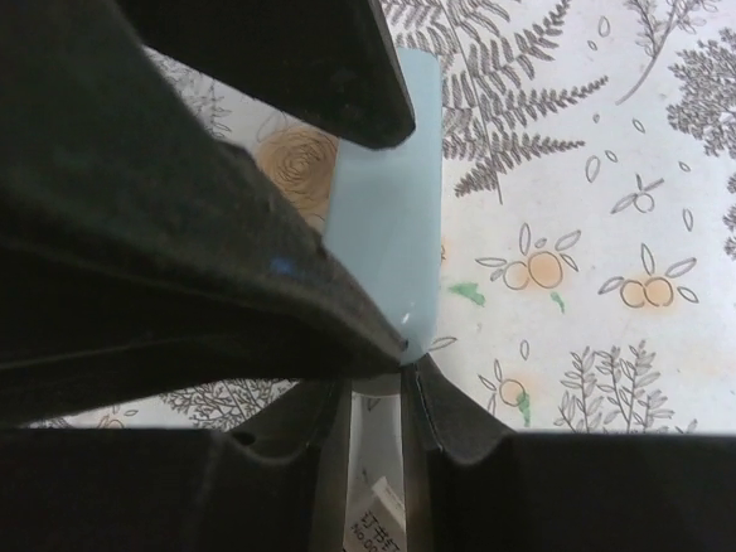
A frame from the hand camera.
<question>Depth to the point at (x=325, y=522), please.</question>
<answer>approximately 0.068 m</answer>
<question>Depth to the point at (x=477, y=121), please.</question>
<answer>approximately 0.185 m</answer>
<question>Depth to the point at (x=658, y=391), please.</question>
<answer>approximately 0.151 m</answer>
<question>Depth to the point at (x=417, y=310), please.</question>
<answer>approximately 0.109 m</answer>
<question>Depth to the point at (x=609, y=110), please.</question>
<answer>approximately 0.177 m</answer>
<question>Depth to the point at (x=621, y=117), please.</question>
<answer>approximately 0.176 m</answer>
